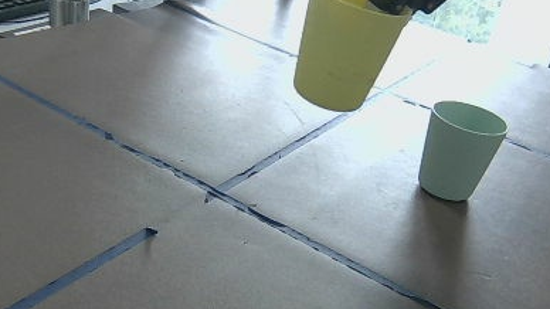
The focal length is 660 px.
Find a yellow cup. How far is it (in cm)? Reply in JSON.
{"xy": [348, 43], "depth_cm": 57.0}
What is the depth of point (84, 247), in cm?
51.2
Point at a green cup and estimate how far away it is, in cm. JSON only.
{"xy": [464, 135], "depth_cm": 62.6}
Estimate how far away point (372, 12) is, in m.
0.548
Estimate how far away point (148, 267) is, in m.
0.503
